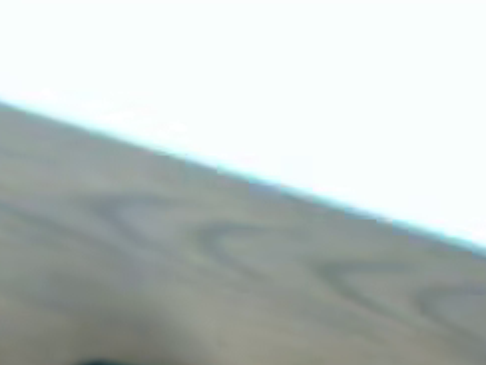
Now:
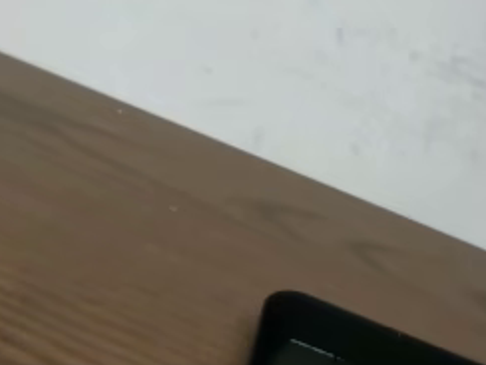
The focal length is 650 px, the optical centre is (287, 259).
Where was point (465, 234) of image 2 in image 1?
[327, 192]
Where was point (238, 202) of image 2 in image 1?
[74, 205]
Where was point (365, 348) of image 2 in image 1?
out of view
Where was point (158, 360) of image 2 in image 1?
out of view
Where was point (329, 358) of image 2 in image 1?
out of view
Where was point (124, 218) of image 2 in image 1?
out of view
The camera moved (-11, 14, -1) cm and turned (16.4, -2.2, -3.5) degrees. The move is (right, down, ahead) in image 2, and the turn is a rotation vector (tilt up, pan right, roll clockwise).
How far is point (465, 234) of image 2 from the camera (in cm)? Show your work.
Match in image 1: (327, 192)
Lens distortion: small
Corrected for the turn = (327, 192) rotated by (-16.4, 2.2, 3.5) degrees = (351, 383)
Shift in y = 383 − 234 = 149 px
Pixels from centre = 383 − 259 = 124 px
Depth = (focal length × move down − pixels from centre × move ahead) ÷ shift = (650 × 14 − 124 × (-1)) ÷ 149 = (9100 − (-124)) ÷ 149 = 9224 ÷ 149 = 61.9 cm
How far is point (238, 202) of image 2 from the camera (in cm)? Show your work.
Match in image 1: (74, 205)
Lens distortion: small
Corrected for the turn = (74, 205) rotated by (-16.4, 2.2, 3.5) degrees = (97, 380)
Shift in y = 380 − 202 = 178 px
Pixels from centre = 380 − 259 = 121 px
Depth = (focal length × move down − pixels from centre × move ahead) ÷ shift = (650 × 14 − 121 × (-1)) ÷ 178 = (9100 − (-121)) ÷ 178 = 9221 ÷ 178 = 51.8 cm
